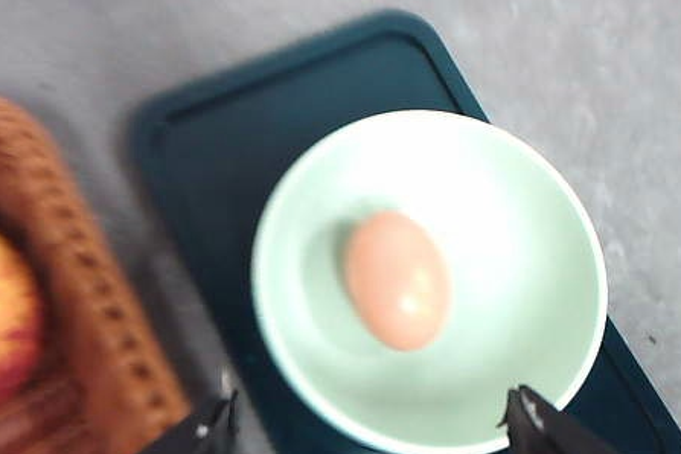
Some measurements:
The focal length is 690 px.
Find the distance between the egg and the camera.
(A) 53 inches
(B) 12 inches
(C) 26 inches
(B) 12 inches
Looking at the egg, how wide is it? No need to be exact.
2 inches.
